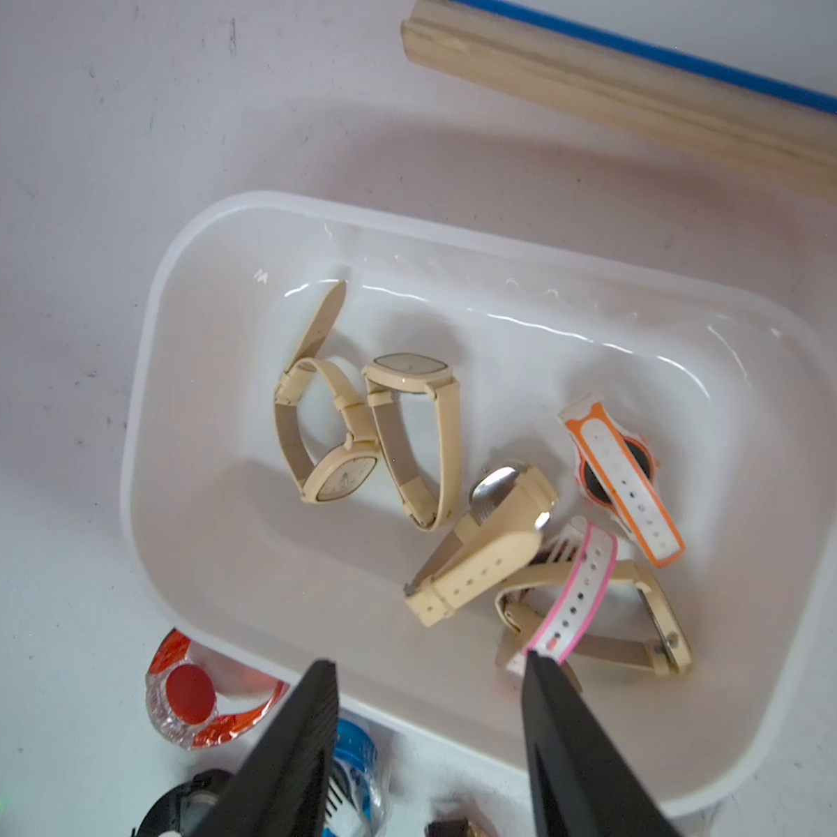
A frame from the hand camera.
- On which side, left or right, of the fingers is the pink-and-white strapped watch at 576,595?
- I'd say right.
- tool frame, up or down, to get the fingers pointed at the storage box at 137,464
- For pointing at the storage box at 137,464, the required vertical shift in the gripper frame is down.
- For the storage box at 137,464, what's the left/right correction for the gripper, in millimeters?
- That's 134 millimeters left.
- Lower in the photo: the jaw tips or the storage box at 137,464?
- In the photo, the jaw tips appear lower than the storage box at 137,464.
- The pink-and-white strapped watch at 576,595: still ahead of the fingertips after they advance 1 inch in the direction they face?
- Yes
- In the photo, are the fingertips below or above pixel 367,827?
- In the photo, the fingertips are above pixel 367,827.
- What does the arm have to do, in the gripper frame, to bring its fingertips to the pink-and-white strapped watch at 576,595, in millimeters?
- Shift 49 millimeters right, 42 millimeters down and 63 millimeters forward.
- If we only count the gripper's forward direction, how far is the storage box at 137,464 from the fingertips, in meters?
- Approx. 0.112 meters.
